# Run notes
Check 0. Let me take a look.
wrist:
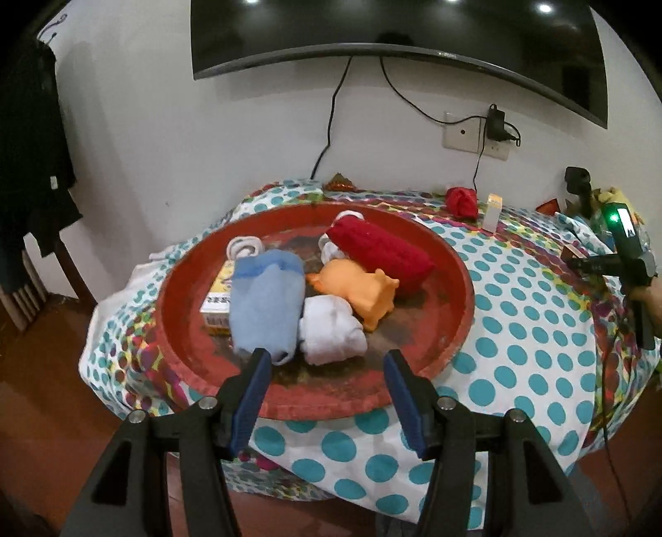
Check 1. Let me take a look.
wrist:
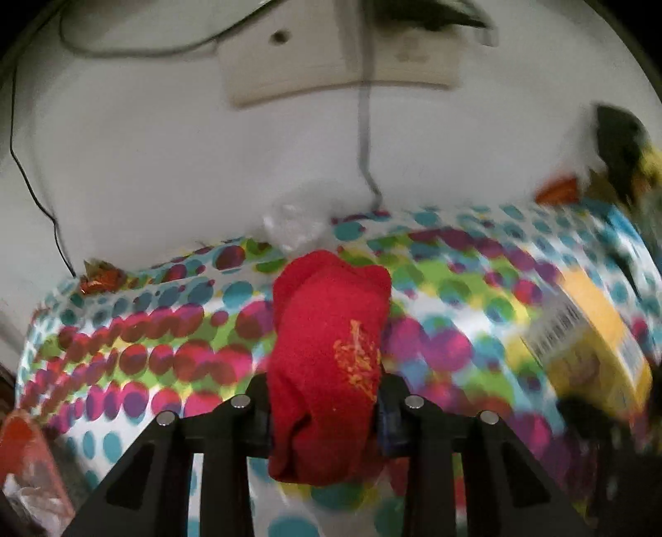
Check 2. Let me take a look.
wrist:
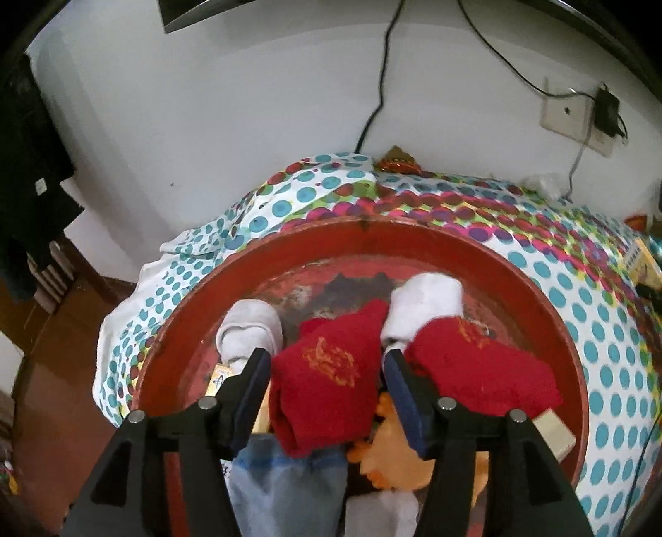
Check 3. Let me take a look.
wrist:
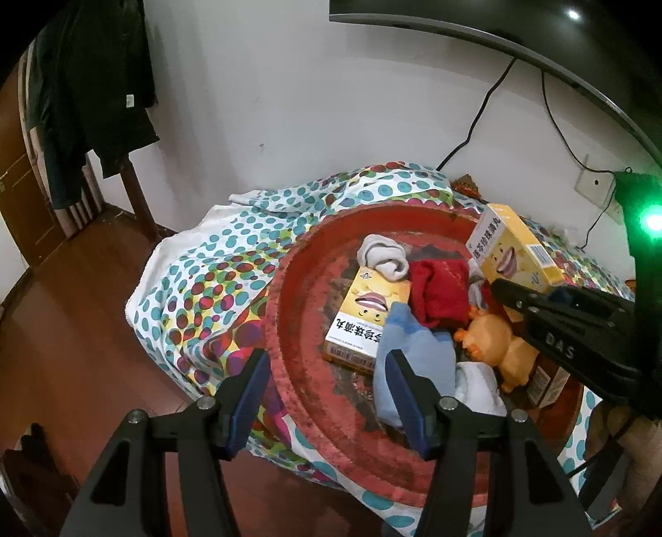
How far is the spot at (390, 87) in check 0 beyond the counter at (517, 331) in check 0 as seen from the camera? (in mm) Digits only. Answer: 183
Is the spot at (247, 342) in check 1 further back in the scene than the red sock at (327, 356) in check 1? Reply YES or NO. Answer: YES
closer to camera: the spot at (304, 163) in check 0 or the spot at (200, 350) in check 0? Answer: spot at (200, 350) in check 0
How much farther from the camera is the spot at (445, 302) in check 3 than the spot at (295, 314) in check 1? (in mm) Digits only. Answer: 91
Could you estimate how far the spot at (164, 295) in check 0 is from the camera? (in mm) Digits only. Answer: 218
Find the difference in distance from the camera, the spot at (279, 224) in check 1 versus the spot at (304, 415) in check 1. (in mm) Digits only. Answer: 108
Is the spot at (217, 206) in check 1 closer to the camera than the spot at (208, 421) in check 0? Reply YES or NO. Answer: NO
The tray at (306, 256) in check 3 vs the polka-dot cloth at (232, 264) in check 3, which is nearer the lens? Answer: tray
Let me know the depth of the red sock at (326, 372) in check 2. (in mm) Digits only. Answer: 123
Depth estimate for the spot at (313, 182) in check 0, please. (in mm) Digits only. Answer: 515
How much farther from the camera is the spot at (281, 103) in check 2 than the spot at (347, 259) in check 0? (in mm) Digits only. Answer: 80
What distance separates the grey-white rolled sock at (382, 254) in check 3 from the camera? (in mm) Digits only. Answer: 223
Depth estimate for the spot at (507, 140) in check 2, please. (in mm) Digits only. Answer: 259
